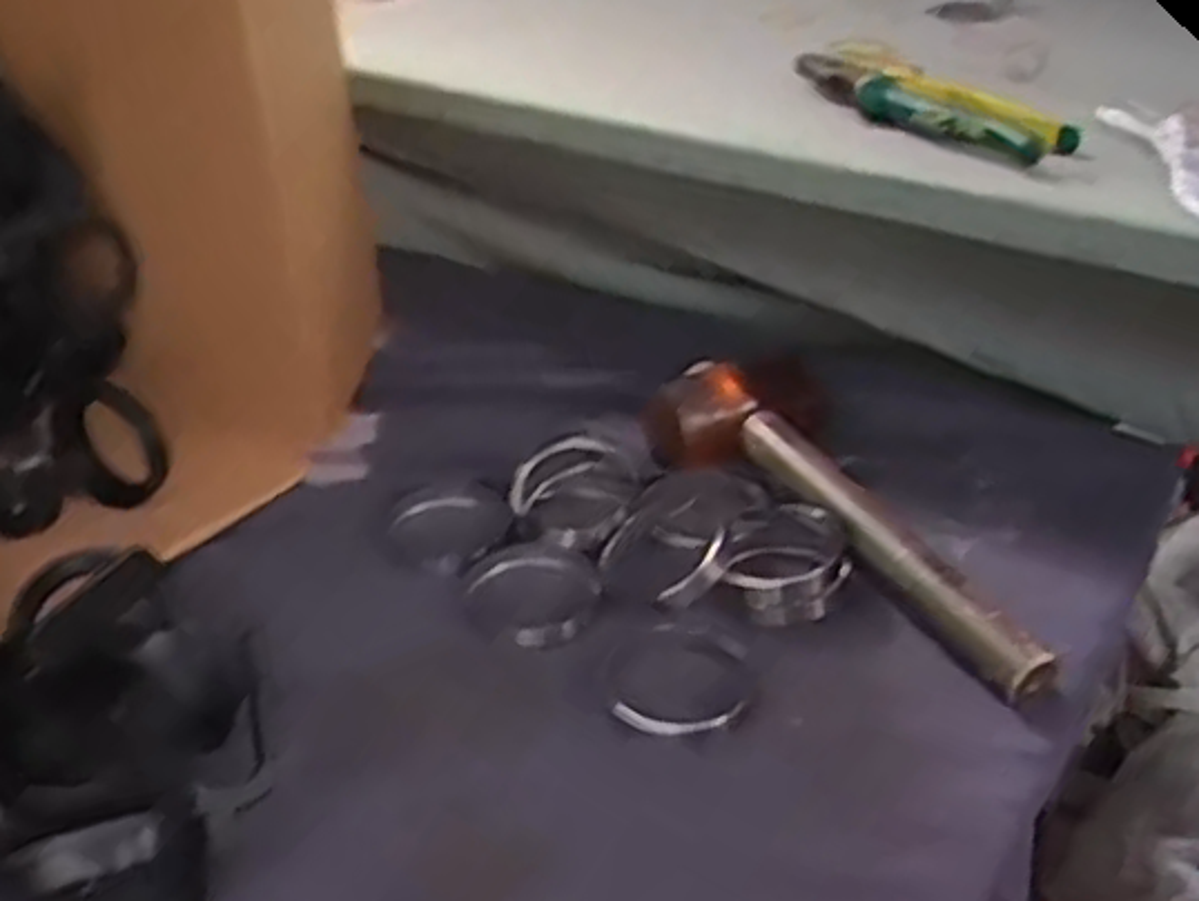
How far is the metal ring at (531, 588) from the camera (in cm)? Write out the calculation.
Edge pixels: (462, 595), (600, 595)
Physical size across the view ≈ 7.1 cm
Size in the image = 600 - 462 = 138 px
Focal length ≈ 1260 px
Distance = focal length × physical size / size in the image = 1260 × 7.1 / 138 = 64.8 cm
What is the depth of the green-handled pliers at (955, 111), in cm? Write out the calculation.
Edge pixels: (808, 53), (1064, 156)
Physical size across the view ≈ 15.6 cm
Size in the image = √((1064 - 808)² + (156 - 53)²) = 276 px
Distance = focal length × physical size / size in the image = 1260 × 15.6 / 276 = 71.2 cm
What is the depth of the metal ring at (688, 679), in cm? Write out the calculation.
Edge pixels: (604, 679), (754, 679)
Physical size across the view ≈ 7.0 cm
Size in the image = 754 - 604 = 150 px
Distance = focal length × physical size / size in the image = 1260 × 7.0 / 150 = 58.8 cm
